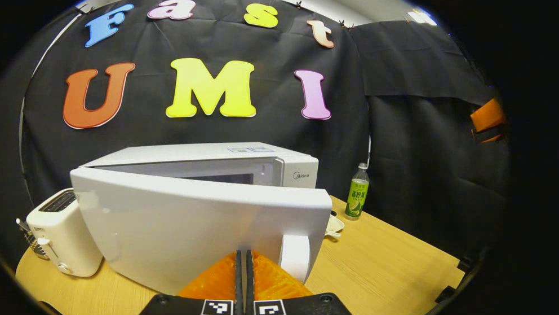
Give me the depth of pixel x=178, y=49. In inches, please.
19.6
What's the distance from my viewpoint to pixel x=327, y=287 (inches)?
8.5
Estimate how far from the lens pixel x=343, y=219 is. In inches, please.
20.7
camera to pixel x=365, y=273 distance pls
In inches, please.
9.8
Which has the lower depth value, pixel x=130, y=289 or pixel x=145, y=110?
pixel x=130, y=289
